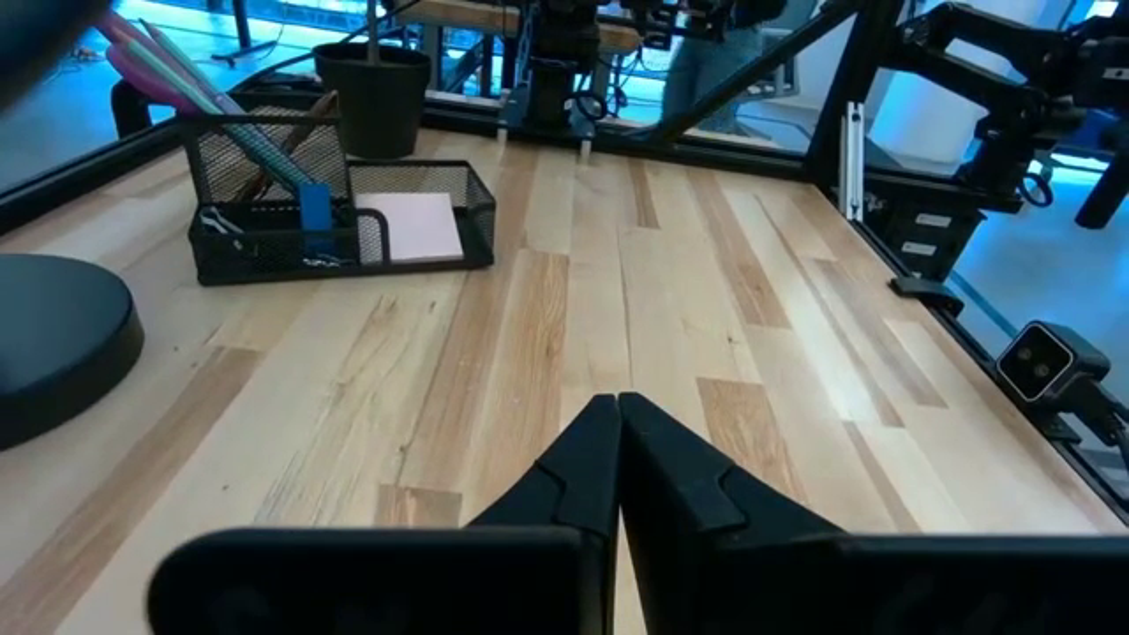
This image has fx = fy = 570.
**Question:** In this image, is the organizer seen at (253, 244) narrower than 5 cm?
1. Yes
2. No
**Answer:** 2.

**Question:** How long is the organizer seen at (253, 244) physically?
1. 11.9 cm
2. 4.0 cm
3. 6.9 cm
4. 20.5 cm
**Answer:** 4.

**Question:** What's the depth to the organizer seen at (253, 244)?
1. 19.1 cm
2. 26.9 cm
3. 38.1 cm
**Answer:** 3.

